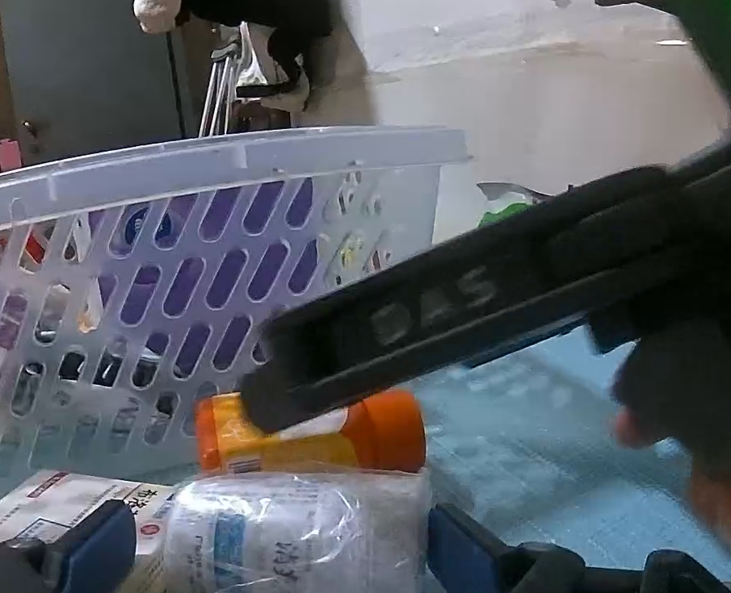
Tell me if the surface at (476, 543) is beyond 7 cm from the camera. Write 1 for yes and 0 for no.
1
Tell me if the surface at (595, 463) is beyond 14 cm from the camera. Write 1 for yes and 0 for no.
1
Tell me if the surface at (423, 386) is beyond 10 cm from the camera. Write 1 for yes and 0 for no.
1
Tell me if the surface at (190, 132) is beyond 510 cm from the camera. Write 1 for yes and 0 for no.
0
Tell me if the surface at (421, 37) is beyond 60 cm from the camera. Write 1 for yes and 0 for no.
1
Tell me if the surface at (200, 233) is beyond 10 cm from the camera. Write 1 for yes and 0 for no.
1
